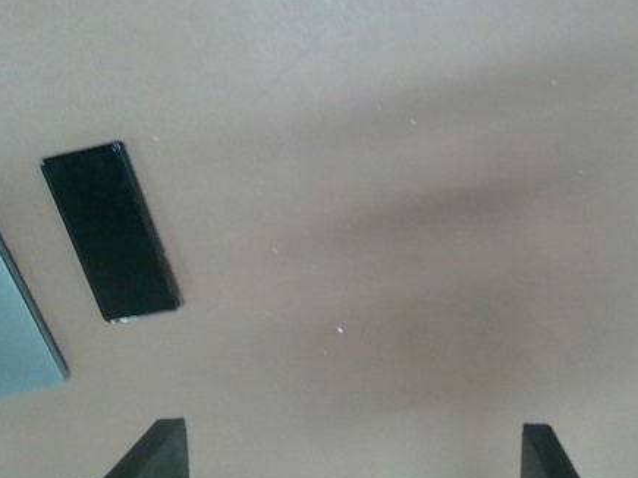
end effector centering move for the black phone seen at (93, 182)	left 24.7 cm; up 6.3 cm
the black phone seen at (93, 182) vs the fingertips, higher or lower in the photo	higher
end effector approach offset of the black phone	33.0 cm
